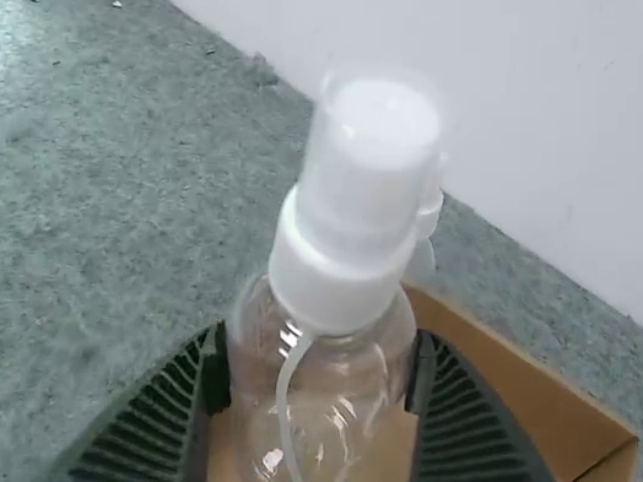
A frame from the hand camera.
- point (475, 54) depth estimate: 39.5 centimeters
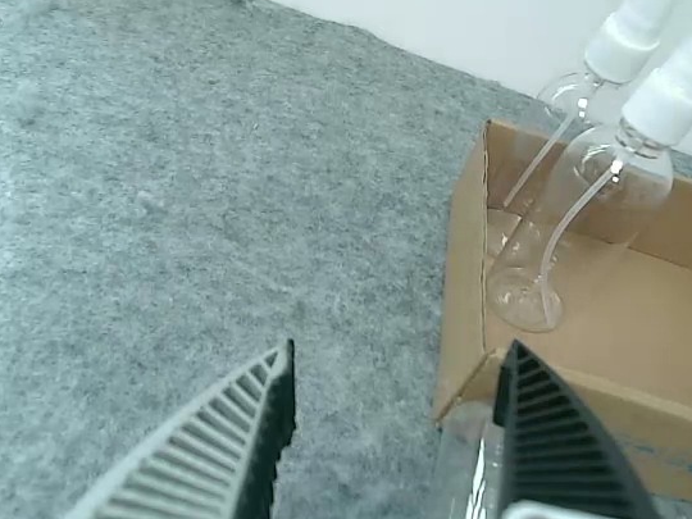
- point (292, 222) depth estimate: 29.6 centimeters
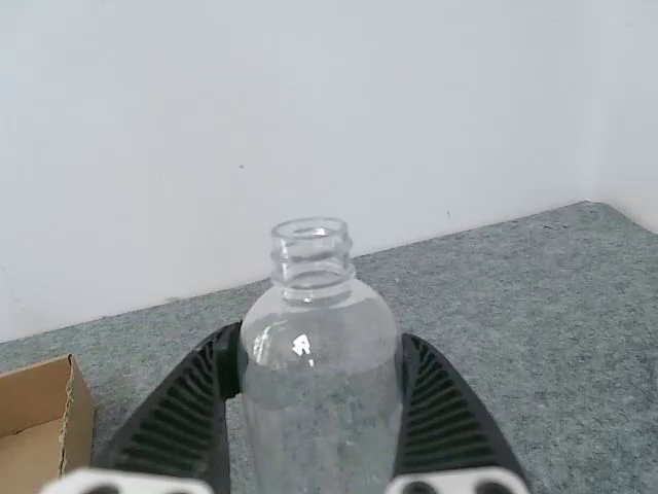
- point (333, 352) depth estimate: 11.4 centimeters
